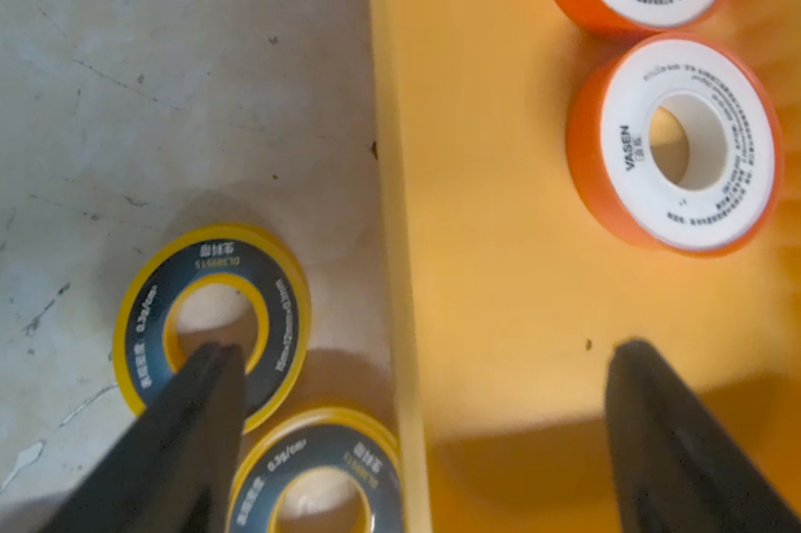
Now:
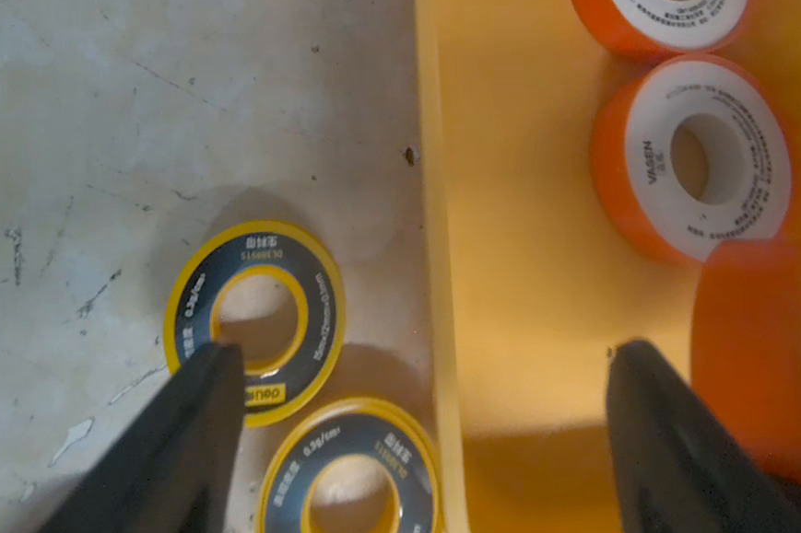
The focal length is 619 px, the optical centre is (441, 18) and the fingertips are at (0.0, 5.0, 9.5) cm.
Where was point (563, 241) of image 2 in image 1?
[537, 233]
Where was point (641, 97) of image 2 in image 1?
[618, 79]
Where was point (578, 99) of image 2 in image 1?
[551, 85]
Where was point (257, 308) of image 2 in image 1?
[216, 318]
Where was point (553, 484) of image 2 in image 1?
[527, 486]
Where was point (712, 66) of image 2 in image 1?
[691, 44]
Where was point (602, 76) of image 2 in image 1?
[576, 60]
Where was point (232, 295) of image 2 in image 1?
[189, 305]
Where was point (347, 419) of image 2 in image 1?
[314, 430]
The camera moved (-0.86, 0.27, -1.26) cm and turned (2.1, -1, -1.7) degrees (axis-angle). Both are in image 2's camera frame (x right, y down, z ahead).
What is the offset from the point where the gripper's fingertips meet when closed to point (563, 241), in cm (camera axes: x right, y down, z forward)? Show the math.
In image 1: (537, 233)
Lens distortion: small
With the camera's turn undone = (537, 233) rotated by (-2.1, 1, 1.7) degrees = (543, 262)
Shift in y = 262 − 241 = 21 px
Pixels from centre = 262 − 18 = 244 px
Depth = (focal length × move down − pixels from centre × move ahead) / shift = (619 × 0.27 − 244 × (-1.26)) / 21 = (167.13 − (-307.44)) / 21 = 474.57 / 21 = 22.6 cm
Right of the camera ≈ 4.5 cm
Down from the camera ≈ 7.6 cm
From the fingertips = (right, down, depth) − fingertips = (4.5, 7.6, 22.6) − (0.0, 5.0, 9.5) = (4.5, 2.6, 13.1) cm
Between the fingers? no
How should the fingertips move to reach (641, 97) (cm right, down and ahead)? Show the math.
In image 1: (618, 79)
Lens distortion: small
With the camera's turn undone = (618, 79) rotated by (-2.1, 1, 1.7) degrees = (628, 108)
Shift in x = 628 − 641 = -13 px
Pixels from centre = 628 − 441 = 187 px
Depth = (focal length × move right − pixels from centre × move ahead) / shift = (619 × (-0.86) − 187 × (-1.26)) / (-13) = (-532.34 − (-235.62)) / (-13) = -296.72 / (-13) = 22.8 cm
Right of the camera ≈ 7.4 cm
Down from the camera ≈ 2.7 cm
From the fingertips = (right, down, depth) − fingertips = (7.4, 2.7, 22.8) − (0.0, 5.0, 9.5) = (7.4, -2.3, 13.3) cm
Between the fingers? no
